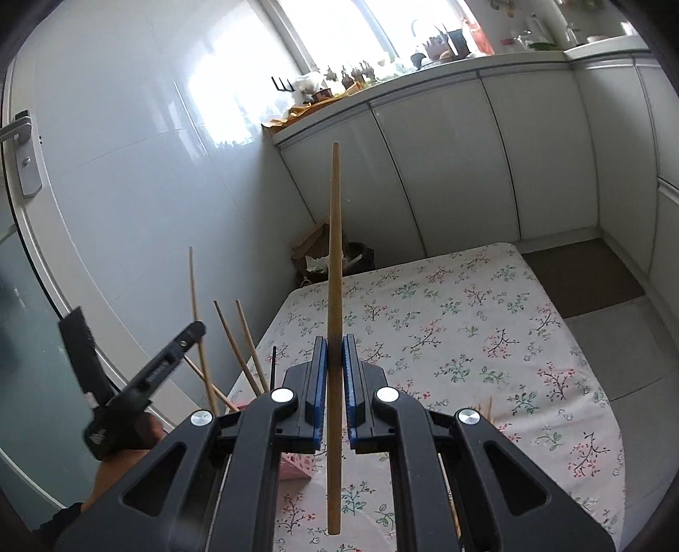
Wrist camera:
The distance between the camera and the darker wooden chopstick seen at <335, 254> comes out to 13 centimetres.
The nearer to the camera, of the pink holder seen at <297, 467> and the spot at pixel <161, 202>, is the pink holder seen at <297, 467>.
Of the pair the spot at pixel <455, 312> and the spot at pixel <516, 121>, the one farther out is the spot at pixel <516, 121>.
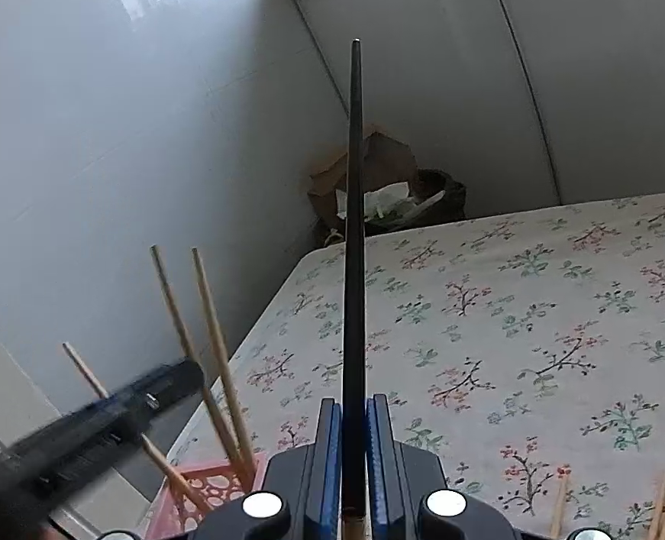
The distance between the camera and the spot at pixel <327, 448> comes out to 9 centimetres.
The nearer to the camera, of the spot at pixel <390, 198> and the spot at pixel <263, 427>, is the spot at pixel <263, 427>.
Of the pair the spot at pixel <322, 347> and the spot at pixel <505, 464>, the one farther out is the spot at pixel <322, 347>.
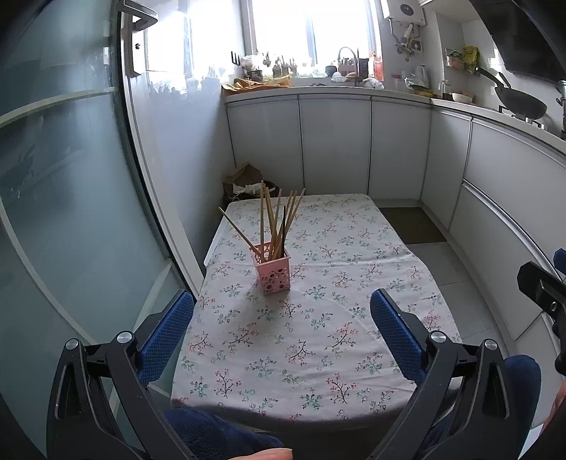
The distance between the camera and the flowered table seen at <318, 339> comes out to 39 centimetres.
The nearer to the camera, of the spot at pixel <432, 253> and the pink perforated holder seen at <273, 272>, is the pink perforated holder seen at <273, 272>.
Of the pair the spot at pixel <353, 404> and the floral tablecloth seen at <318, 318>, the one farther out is the floral tablecloth seen at <318, 318>.
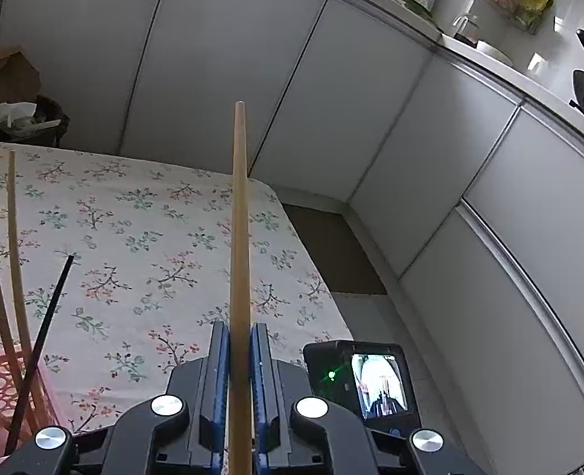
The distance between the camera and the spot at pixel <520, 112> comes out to 76 centimetres.
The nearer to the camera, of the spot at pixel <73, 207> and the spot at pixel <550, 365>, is the spot at pixel <73, 207>.
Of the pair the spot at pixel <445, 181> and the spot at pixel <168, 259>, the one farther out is the spot at pixel <445, 181>.
